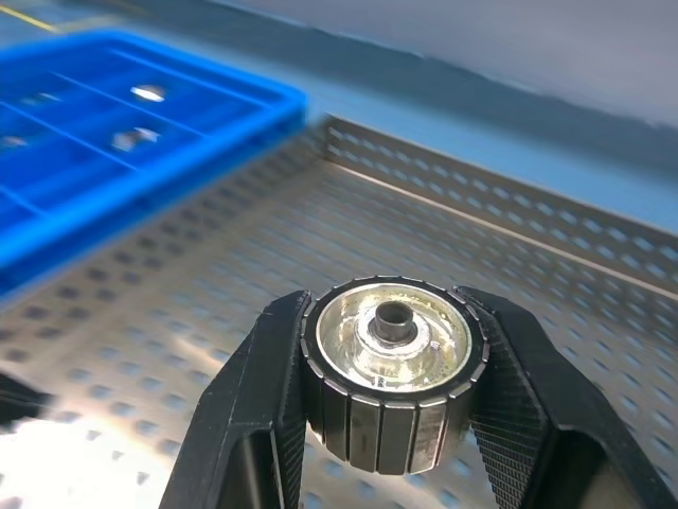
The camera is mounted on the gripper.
- If I pad the canvas so the blue tray at (119, 121) ends up centred, which side needs no padding, right or left?
- Right.
- Would tapping the blue tray at (119, 121) from the right move it closer to the middle of the image?
- No.
